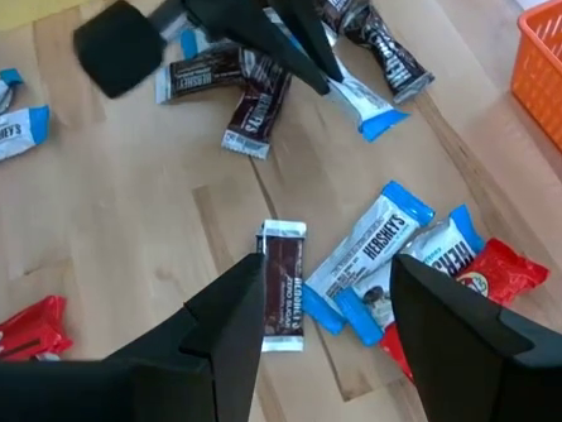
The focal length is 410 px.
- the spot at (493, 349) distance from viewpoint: 6 centimeters
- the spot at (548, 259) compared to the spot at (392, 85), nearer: the spot at (548, 259)
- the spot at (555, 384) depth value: 5 centimeters
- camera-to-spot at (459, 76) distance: 28 centimeters
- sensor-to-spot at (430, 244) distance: 23 centimeters
